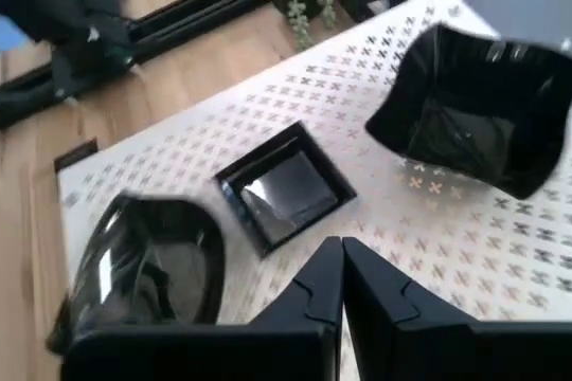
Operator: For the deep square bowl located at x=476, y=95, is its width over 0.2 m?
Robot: no
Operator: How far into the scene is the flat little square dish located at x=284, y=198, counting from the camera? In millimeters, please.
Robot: 196 mm
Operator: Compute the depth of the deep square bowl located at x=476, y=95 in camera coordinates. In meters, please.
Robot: 0.197 m
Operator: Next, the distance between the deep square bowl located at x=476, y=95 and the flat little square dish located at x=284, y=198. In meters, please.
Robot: 0.126 m
